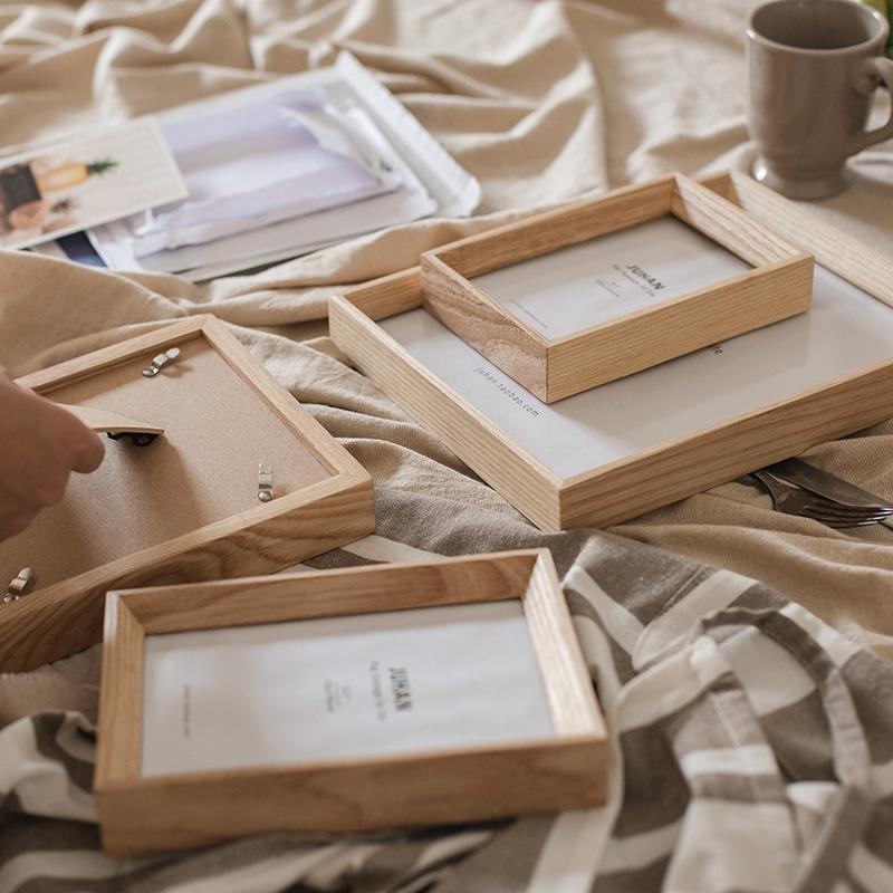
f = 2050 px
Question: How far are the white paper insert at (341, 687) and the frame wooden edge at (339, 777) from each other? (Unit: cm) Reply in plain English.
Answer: approx 5.0 cm

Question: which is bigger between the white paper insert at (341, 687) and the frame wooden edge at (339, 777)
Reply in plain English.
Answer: Looks like the frame wooden edge.

